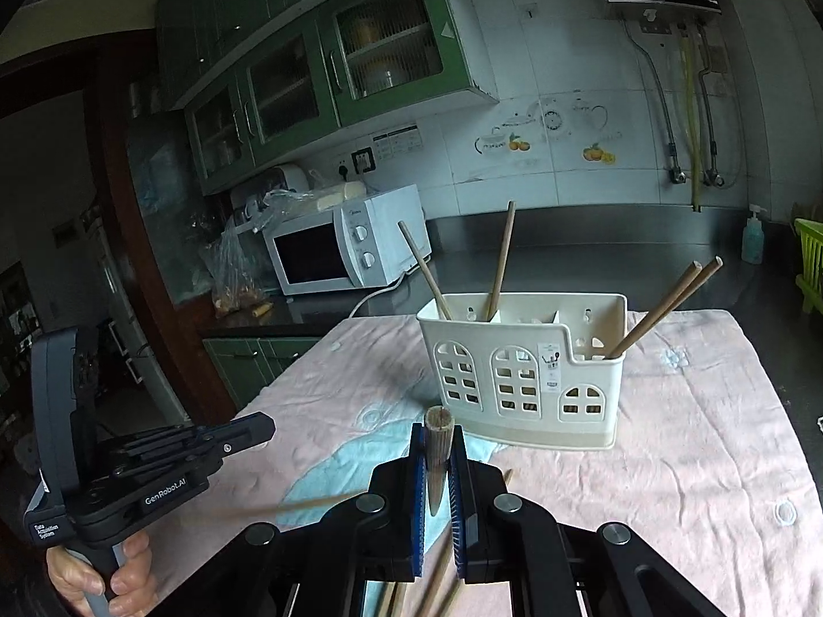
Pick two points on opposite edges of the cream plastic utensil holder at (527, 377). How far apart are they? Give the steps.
Physical size: about 15.6 cm
Edges: (521, 293), (521, 445)
Apparent size = 445 - 293 = 152 px
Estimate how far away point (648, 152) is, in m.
0.786
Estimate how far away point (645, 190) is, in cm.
85.1
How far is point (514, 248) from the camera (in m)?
1.074
